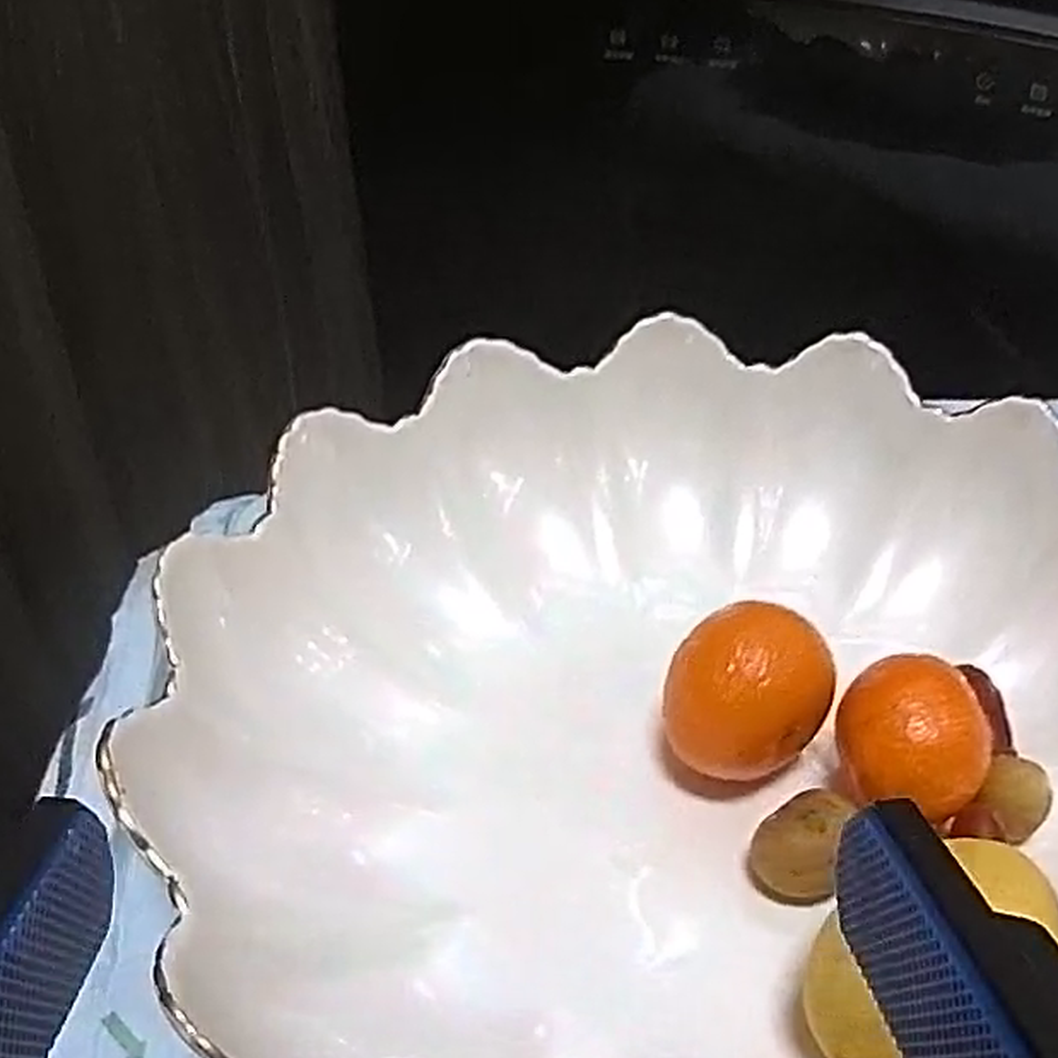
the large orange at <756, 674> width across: 4.6cm
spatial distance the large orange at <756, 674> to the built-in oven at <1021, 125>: 35.6cm
